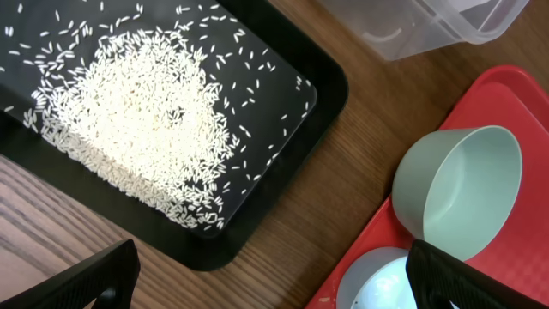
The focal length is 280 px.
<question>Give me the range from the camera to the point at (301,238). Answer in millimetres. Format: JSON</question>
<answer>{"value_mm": 260}</answer>
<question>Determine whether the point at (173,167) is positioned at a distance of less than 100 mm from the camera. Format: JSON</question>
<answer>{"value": false}</answer>
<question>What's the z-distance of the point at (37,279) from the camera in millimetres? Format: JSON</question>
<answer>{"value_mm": 217}</answer>
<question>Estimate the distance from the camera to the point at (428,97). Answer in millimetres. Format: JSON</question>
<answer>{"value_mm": 275}</answer>
